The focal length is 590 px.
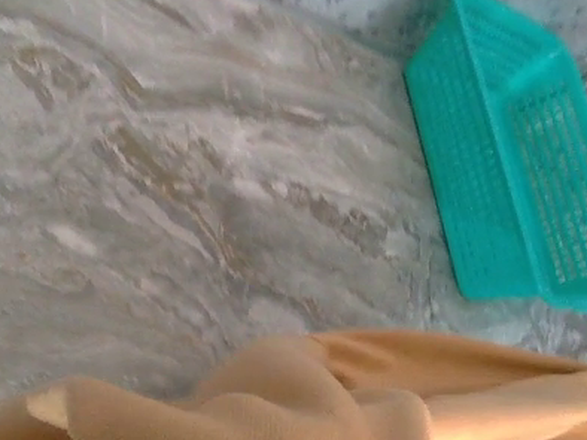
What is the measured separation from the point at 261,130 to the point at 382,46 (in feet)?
0.82

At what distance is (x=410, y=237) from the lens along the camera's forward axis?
58.8 centimetres

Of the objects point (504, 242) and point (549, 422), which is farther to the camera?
point (504, 242)

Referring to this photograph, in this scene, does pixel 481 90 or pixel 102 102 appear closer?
pixel 102 102

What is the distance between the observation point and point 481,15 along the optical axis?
65.3cm

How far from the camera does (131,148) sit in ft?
1.38

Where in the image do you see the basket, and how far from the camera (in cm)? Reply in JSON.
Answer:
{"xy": [535, 157], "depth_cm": 77.1}

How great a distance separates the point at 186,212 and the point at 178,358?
0.11m

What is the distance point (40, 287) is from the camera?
0.34 m

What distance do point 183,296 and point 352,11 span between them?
1.317ft

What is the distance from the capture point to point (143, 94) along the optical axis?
1.453 feet

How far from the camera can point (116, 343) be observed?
1.176ft

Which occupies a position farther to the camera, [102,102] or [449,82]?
[449,82]

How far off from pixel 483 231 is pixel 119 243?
0.35 m

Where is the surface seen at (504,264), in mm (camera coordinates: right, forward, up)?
(197, 547, -42)

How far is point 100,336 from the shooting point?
354 millimetres

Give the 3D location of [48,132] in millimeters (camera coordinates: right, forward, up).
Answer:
(-160, 383, 57)

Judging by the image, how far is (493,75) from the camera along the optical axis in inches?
30.19
